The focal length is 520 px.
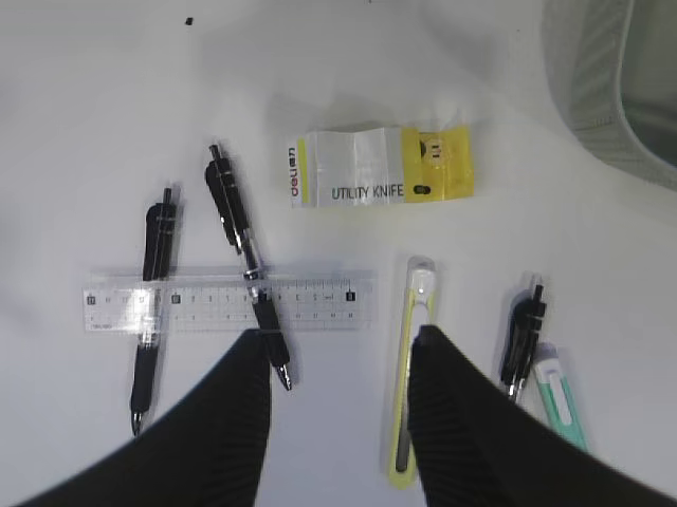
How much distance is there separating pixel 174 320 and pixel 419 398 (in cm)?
22.4

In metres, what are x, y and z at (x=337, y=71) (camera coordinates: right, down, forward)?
(-0.001, -0.092, 0.294)

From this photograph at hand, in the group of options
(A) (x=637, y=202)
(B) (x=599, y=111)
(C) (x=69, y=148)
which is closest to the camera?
(B) (x=599, y=111)

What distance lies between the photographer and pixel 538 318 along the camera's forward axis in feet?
0.93

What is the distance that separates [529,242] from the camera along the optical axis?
0.955 feet

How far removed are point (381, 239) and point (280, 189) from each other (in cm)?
6.5

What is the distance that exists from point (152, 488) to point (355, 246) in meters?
0.24

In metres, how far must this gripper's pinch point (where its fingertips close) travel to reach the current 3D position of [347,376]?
0.19

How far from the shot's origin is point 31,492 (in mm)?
324

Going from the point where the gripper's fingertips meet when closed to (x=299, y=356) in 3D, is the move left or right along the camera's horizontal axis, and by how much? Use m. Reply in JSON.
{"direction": "left", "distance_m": 0.022}

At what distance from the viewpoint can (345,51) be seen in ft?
0.96

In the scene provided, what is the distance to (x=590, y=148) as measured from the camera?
27.4cm

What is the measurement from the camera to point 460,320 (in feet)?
0.97

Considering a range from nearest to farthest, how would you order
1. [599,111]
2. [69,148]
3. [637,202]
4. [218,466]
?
[218,466] → [599,111] → [637,202] → [69,148]

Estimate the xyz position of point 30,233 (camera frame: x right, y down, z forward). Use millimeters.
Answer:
(-185, 0, 313)

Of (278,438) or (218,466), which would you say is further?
(278,438)

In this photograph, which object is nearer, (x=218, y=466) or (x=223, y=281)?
(x=218, y=466)

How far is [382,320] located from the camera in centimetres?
30.0

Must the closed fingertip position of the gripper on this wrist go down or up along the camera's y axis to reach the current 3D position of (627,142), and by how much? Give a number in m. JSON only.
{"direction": "up", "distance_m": 0.061}

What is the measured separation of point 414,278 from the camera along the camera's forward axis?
0.29 meters

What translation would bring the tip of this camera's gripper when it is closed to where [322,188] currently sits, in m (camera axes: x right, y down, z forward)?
(-0.008, -0.049, 0.146)

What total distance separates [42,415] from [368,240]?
226 millimetres

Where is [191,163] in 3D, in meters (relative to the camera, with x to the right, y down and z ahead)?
(-0.086, -0.041, 0.303)

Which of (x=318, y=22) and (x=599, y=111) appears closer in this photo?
(x=599, y=111)

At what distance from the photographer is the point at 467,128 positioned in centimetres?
28.3

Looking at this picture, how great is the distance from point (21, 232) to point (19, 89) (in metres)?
0.09

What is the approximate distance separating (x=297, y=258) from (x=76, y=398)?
16.1 cm
